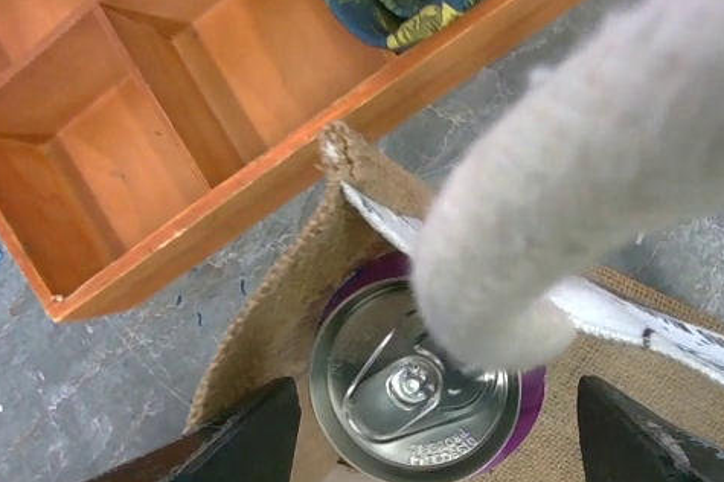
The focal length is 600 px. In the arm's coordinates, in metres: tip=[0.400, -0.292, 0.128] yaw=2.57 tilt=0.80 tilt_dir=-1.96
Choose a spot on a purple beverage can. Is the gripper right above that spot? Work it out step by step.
Purple beverage can: pixel (404, 406)
Going straight down, the gripper lands at: (434, 389)
Offset right in the image ≈ -0.007 m
Offset up in the image ≈ -0.004 m
Image right, in the arm's axes = (cos(yaw), sin(yaw)) = (cos(2.57), sin(2.57)) = (-0.841, 0.541)
Image up, in the arm's axes = (-sin(yaw), cos(yaw)) = (-0.541, -0.841)
Move = offset right × image right + offset up × image up = -0.007 × (-0.841, 0.541) + (-0.004) × (-0.541, -0.841) = (0.008, 0.000) m
New position = tip + move = (0.400, -0.292) + (0.008, 0.000) = (0.408, -0.292) m
Distance to move = √(0.008² + 0.000²) = 0.008 m
Lined up (within 0.02 m)? 0.008 < 0.02, so yes
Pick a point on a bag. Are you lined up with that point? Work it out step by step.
Bag: pixel (721, 433)
Going straight down, the gripper lands at: (434, 389)
Offset right in the image ≈ 0.100 m
Offset up in the image ≈ -0.040 m
Image right, in the arm's axes = (cos(yaw), sin(yaw)) = (cos(2.57), sin(2.57)) = (-0.841, 0.541)
Image up, in the arm's axes = (-sin(yaw), cos(yaw)) = (-0.541, -0.841)
Move = offset right × image right + offset up × image up = 0.100 × (-0.841, 0.541) + (-0.040) × (-0.541, -0.841) = (-0.062, 0.088) m
New position = tip + move = (0.400, -0.292) + (-0.062, 0.088) = (0.338, -0.204) m
Distance to move = √((-0.062)² + 0.088²) = 0.108 m
Lined up (within 0.02 m)? 0.108 ≥ 0.02, so no
